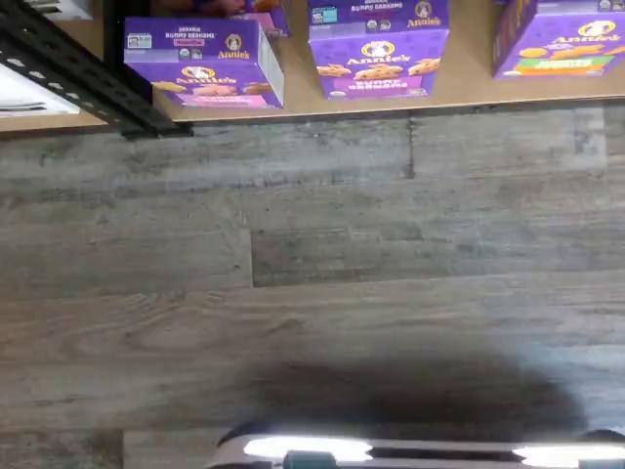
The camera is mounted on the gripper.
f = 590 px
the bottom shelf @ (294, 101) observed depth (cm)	79.2
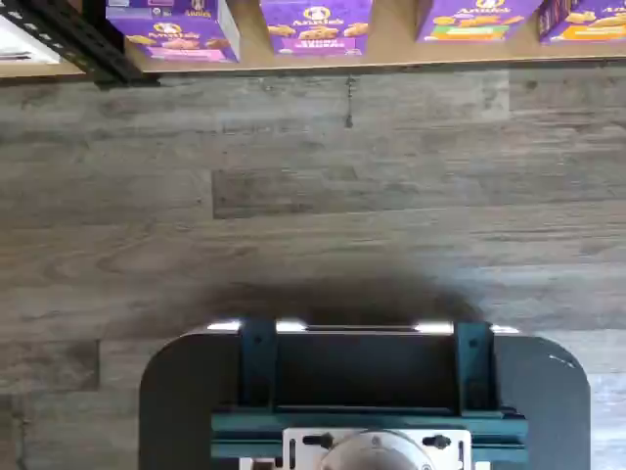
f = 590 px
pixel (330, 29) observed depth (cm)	80.8
